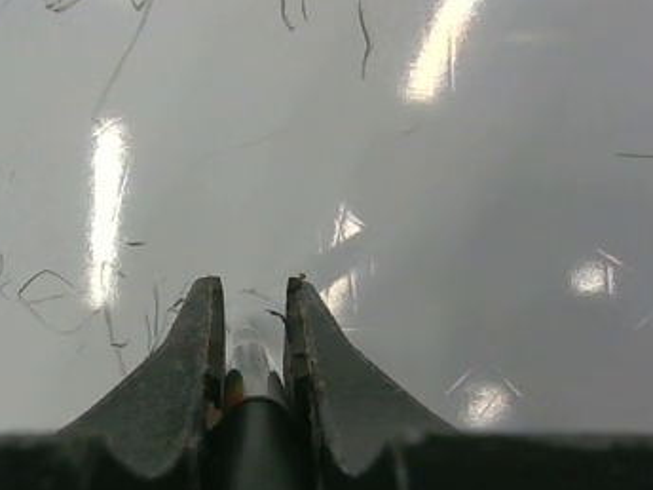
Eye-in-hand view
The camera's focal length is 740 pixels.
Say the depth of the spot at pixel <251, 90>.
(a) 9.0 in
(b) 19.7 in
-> (a)
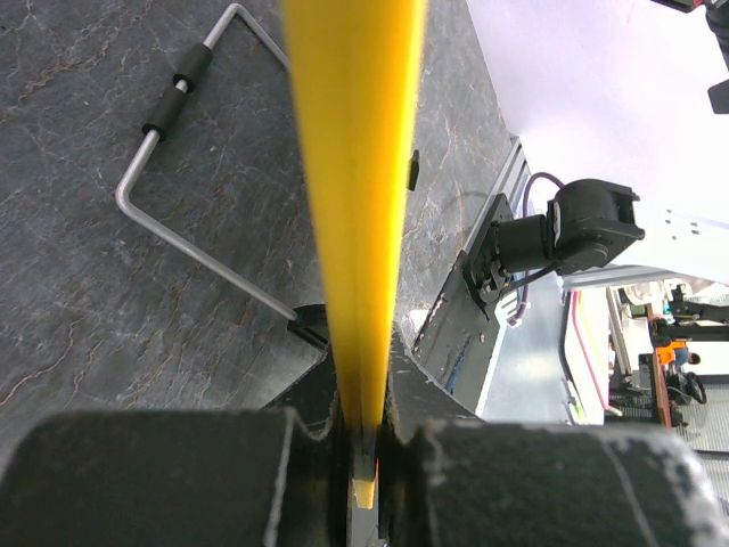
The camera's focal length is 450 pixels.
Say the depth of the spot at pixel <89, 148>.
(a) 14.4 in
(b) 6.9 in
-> (b)
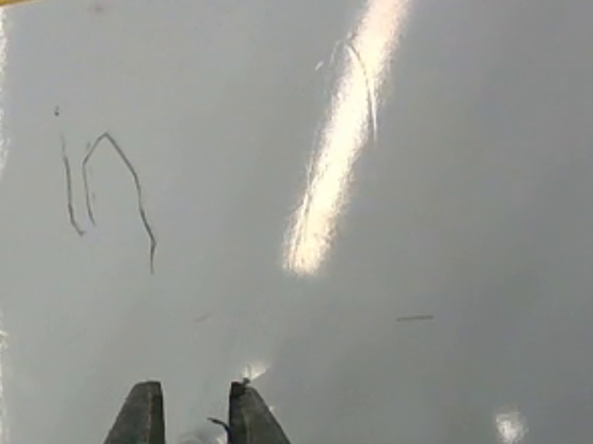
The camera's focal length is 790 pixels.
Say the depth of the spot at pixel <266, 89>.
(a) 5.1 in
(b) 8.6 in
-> (b)
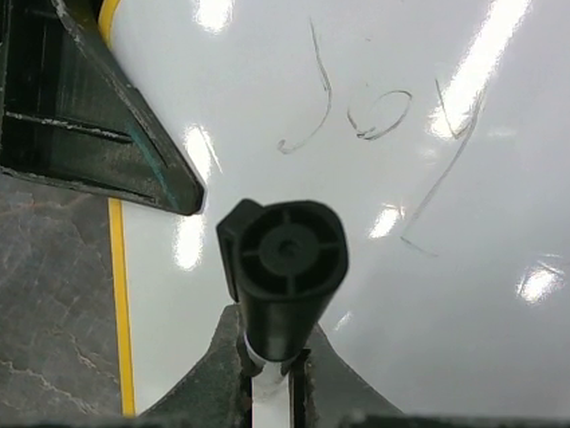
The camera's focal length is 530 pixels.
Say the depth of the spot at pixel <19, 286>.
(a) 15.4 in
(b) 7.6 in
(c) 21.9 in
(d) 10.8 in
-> (a)
